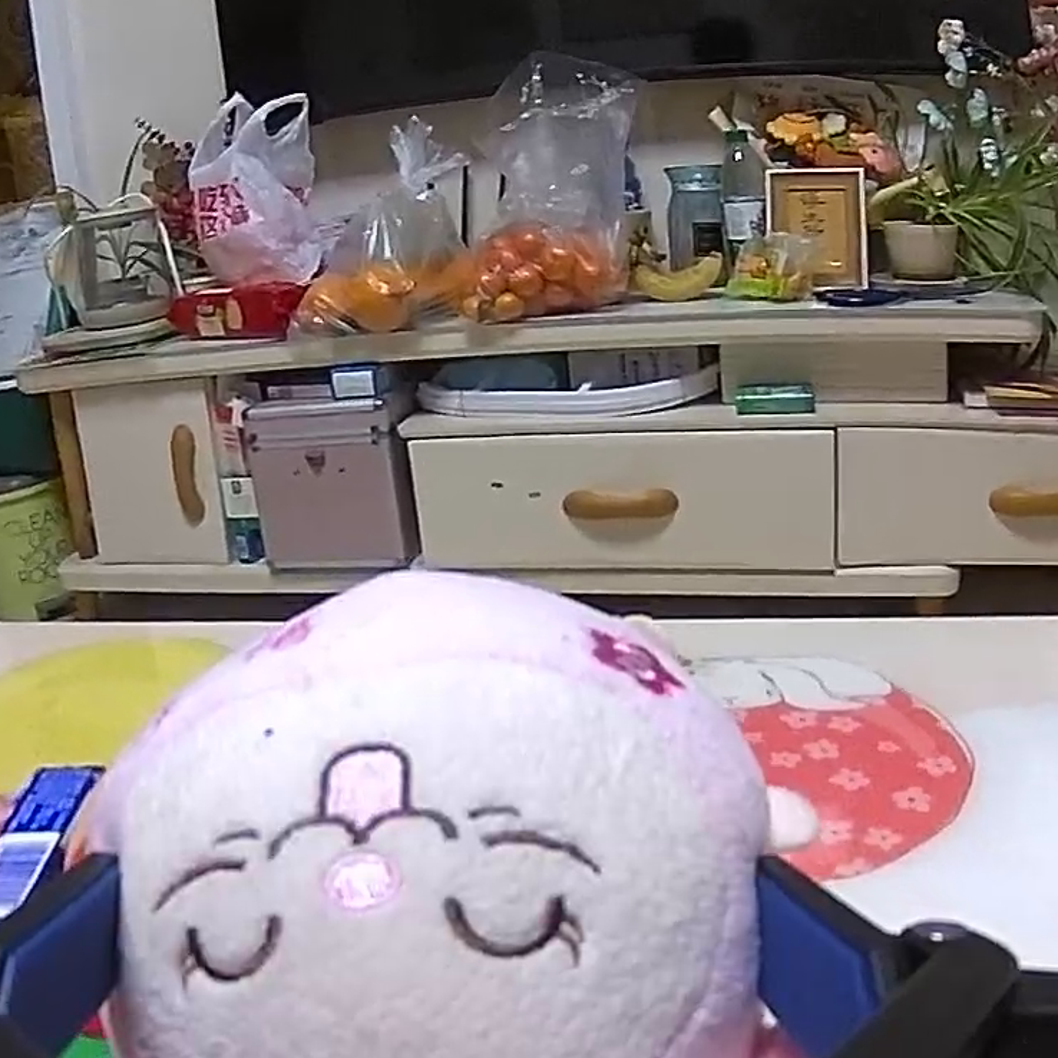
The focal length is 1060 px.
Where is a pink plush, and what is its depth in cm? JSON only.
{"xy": [442, 847], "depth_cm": 10.6}
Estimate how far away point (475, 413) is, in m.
1.276
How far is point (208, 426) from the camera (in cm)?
137.6
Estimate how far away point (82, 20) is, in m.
1.467
